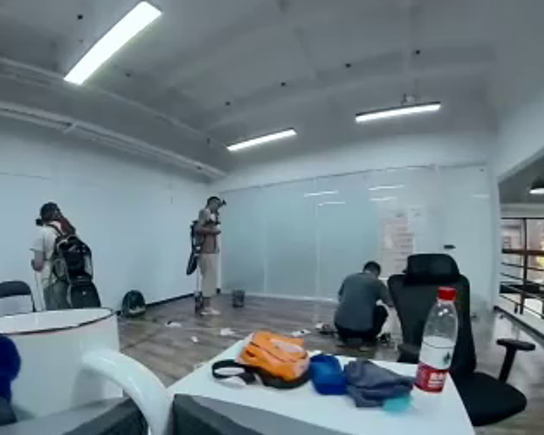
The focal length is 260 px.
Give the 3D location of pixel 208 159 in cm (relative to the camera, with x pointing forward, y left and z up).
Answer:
(572.1, 133.7, 130.3)

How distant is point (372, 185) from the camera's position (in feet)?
16.736

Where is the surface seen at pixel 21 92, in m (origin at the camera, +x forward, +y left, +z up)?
(2.098, 2.765, 1.743)

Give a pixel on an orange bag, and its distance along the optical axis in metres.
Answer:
(280, 353), 0.564 metres

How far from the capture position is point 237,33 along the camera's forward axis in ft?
10.755

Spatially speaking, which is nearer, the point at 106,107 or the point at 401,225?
the point at 106,107

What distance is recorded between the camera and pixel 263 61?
12.968 feet

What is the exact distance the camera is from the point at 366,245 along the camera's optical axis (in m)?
4.997

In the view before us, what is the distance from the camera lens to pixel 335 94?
185.93 inches

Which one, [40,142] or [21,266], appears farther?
[40,142]

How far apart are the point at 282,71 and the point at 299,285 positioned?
3.816 metres

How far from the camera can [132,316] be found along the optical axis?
3459 mm

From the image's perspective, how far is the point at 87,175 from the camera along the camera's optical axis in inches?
128.74

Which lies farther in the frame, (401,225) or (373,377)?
(401,225)

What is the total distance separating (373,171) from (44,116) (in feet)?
17.338

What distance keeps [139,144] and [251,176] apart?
9.068 feet

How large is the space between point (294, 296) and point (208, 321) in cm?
227.3

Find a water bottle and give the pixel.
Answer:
(439, 339)

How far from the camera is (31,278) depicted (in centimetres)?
223.4
